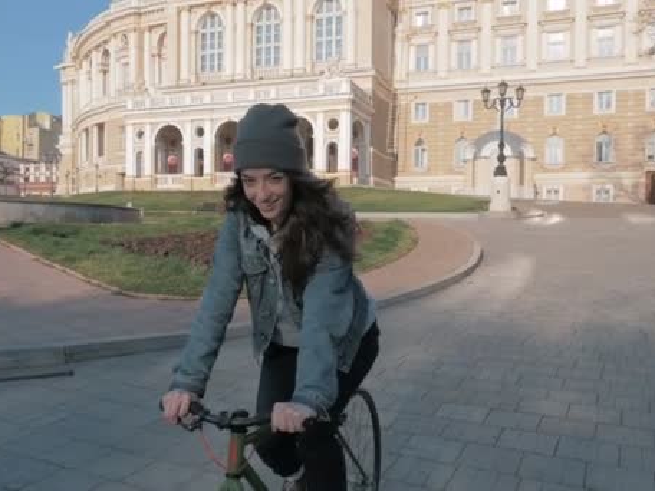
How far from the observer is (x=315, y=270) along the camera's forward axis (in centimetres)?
207

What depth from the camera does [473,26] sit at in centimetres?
5083

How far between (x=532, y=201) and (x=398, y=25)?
24620 millimetres

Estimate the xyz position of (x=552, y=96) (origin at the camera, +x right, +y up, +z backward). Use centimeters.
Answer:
(1729, 1145, -4931)

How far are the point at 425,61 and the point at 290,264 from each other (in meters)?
53.4

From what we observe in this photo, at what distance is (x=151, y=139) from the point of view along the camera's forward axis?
47.4 metres

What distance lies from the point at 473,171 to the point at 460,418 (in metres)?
45.5

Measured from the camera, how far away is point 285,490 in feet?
7.89

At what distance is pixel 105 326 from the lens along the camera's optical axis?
664 centimetres

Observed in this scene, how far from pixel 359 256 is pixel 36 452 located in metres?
2.69

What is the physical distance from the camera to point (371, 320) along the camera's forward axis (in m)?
2.34

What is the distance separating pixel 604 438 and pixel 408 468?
1.37 m

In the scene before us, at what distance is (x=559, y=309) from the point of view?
852 centimetres

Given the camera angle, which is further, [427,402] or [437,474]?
[427,402]

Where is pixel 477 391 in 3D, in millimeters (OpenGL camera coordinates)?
(1178, -1146, -5012)

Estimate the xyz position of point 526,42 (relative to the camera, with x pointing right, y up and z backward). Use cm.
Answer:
(1554, 1590, -5003)

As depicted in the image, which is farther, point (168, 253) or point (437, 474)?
point (168, 253)

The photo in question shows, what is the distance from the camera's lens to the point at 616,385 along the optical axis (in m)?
5.20

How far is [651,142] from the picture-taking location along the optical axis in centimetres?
4709

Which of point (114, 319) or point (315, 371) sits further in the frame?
point (114, 319)

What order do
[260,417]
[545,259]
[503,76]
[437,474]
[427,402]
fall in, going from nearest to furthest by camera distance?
[260,417] < [437,474] < [427,402] < [545,259] < [503,76]

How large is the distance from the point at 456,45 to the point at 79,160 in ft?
140

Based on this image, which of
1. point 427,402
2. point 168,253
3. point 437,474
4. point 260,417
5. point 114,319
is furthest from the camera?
point 168,253
